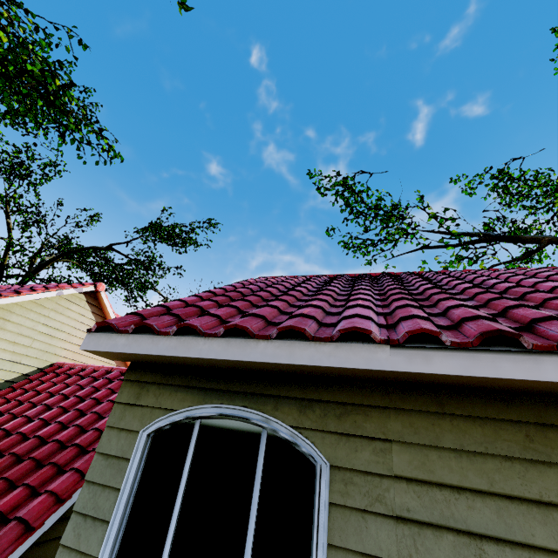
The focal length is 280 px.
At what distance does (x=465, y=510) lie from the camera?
200cm

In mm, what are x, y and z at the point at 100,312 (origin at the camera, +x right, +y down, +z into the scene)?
(-6900, 1299, 10797)

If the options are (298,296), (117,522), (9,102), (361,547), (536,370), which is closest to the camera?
(536,370)

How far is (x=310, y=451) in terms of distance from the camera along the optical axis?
2.45 metres

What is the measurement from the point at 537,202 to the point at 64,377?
84.9ft

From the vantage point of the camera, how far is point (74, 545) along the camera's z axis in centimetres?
260

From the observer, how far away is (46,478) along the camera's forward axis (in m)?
4.77

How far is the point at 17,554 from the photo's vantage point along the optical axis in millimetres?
3795

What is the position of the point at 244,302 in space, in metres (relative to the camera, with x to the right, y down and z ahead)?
(-0.49, 0.33, 3.98)

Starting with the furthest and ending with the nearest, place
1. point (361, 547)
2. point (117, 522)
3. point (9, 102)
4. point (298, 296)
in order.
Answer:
point (9, 102) → point (298, 296) → point (117, 522) → point (361, 547)

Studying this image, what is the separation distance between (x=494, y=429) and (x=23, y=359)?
1128 cm

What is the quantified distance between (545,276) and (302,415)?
489 centimetres

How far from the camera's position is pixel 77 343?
990 cm

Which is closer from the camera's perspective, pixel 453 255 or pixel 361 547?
pixel 361 547

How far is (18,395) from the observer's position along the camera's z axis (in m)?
7.50

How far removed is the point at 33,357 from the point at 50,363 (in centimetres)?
55

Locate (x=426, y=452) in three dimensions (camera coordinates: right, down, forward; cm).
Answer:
(118, 139, 222)

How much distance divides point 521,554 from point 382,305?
2.24 m

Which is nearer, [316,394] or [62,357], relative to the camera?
[316,394]

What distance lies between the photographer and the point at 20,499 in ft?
14.5

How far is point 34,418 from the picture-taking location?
6.45 meters

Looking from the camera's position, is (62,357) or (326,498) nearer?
(326,498)

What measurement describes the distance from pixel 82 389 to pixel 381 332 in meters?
8.45
